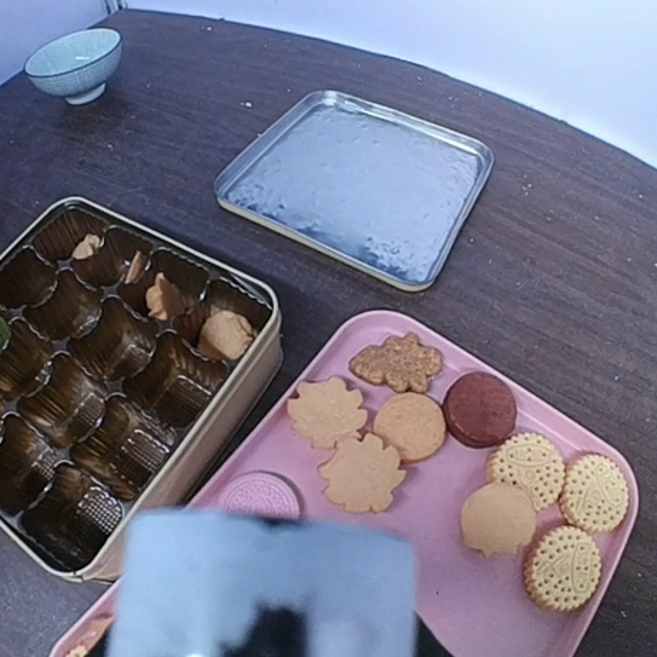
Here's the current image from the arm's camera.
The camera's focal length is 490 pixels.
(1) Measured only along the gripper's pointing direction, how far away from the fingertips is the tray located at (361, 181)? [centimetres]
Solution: around 32.1 centimetres
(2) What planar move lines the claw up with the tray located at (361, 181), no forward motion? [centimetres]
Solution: right 7.9 centimetres; up 3.5 centimetres
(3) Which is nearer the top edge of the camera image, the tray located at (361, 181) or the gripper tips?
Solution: the tray located at (361, 181)
